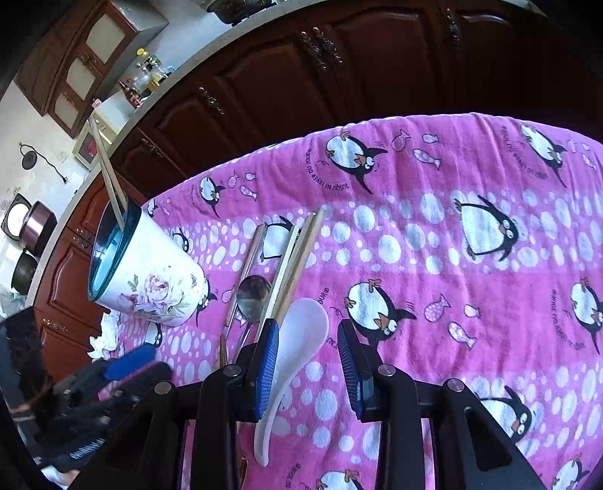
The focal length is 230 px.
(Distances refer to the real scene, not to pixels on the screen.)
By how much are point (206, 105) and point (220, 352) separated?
856 millimetres

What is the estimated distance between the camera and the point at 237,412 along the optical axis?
0.063 metres

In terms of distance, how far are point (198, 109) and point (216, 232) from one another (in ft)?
2.356

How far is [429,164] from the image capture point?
158 millimetres

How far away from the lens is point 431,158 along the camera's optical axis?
6.12 inches

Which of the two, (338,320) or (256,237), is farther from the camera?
(256,237)

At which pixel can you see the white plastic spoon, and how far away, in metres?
[302, 358], 0.165 metres

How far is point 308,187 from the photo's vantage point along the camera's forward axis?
21.7cm

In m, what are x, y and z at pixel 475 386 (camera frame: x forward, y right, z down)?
(0.101, 0.107, 0.074)

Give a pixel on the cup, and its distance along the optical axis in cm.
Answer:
[151, 279], 19.3 cm

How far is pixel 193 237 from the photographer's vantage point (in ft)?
1.014

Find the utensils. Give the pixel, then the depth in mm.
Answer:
(304,328), 176 mm

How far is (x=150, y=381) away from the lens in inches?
4.82

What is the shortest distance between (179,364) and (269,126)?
2.675ft

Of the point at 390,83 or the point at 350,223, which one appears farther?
the point at 390,83

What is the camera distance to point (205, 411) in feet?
0.185

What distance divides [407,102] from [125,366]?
35.76 inches

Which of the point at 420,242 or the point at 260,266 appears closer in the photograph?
the point at 420,242

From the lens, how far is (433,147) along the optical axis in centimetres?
15.2

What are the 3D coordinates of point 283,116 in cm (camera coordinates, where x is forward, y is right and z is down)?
(69.3, -7.2, -53.6)
